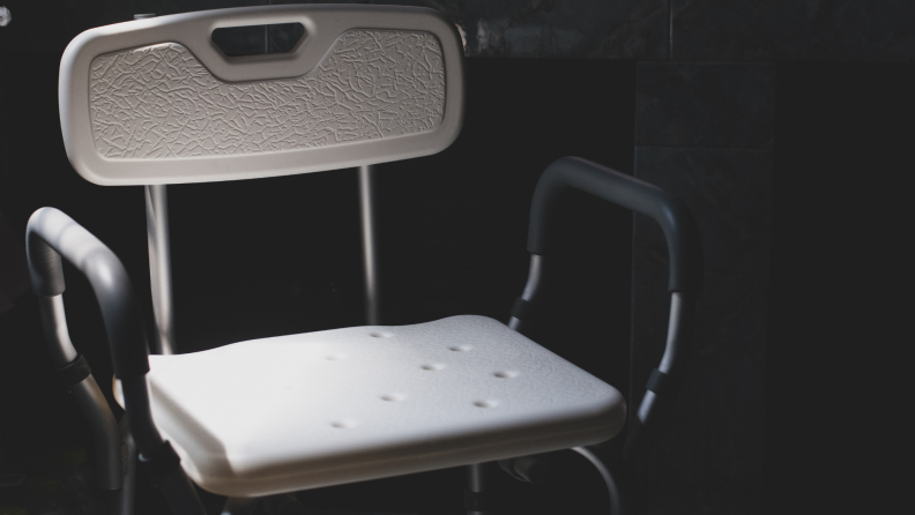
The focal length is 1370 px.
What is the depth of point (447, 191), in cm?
196.0
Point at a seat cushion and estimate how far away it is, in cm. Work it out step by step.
Pixel: (373, 405)
Endpoints: (155, 416), (616, 392)
Span in pixels = √((616 − 155)² + (416 − 392)²) = 462 px
True span ≈ 42.6 cm
Distance = focal length × true span ÷ span in pixels = 1370 × 42.6 ÷ 462 = 126.3 cm
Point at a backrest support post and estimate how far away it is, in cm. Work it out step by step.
Pixel: (370, 243)
Endpoints: (366, 165), (373, 325)
Span in pixels = √((373 − 366)² + (325 − 165)²) = 160 px
True span ≈ 18.4 cm
Distance = focal length × true span ÷ span in pixels = 1370 × 18.4 ÷ 160 = 157.5 cm
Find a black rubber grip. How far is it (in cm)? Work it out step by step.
Pixel: (98, 278)
Endpoints: (35, 211), (148, 371)
Span in pixels = √((148 − 35)² + (371 − 211)²) = 196 px
True span ≈ 16.7 cm
Distance = focal length × true span ÷ span in pixels = 1370 × 16.7 ÷ 196 = 116.7 cm
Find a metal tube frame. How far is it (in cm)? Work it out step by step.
Pixel: (160, 268)
Endpoints: (155, 185), (165, 353)
Span in pixels = √((165 − 155)² + (353 − 185)²) = 168 px
True span ≈ 18.5 cm
Distance = focal length × true span ÷ span in pixels = 1370 × 18.5 ÷ 168 = 150.9 cm
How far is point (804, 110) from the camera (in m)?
1.943
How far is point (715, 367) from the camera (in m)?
2.021
